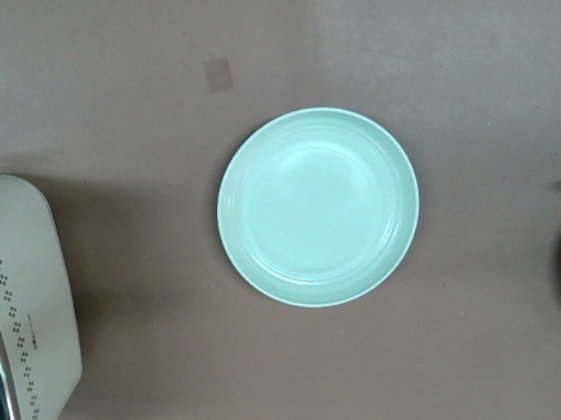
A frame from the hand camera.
### The blue plate near column 319, row 193 width? Report lengths in cm. Answer in JSON.
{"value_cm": 19.9}

### The blue plate near column 319, row 193 is how far from the camera? Report lengths in cm. Answer in JSON.
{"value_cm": 50.5}

